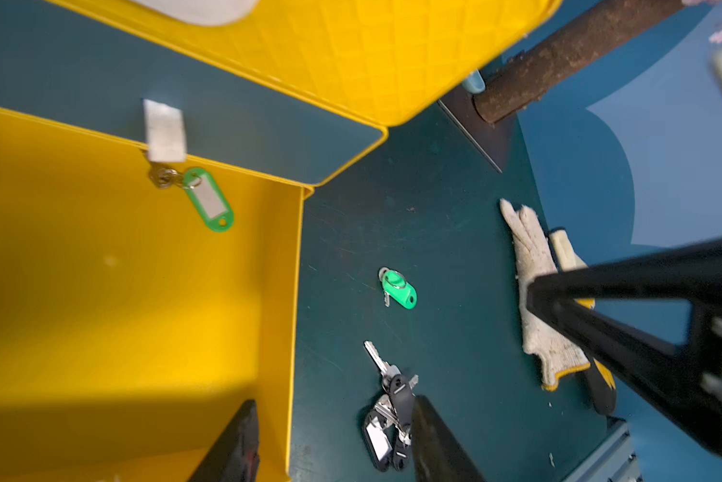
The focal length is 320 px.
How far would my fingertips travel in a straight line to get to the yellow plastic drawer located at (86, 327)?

172 mm from the fingertips.

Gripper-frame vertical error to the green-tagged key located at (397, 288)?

Go 116 mm down.

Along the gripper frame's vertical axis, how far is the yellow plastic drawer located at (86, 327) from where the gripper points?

It's 53 mm down.

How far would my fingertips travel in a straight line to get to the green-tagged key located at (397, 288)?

226 mm from the fingertips.

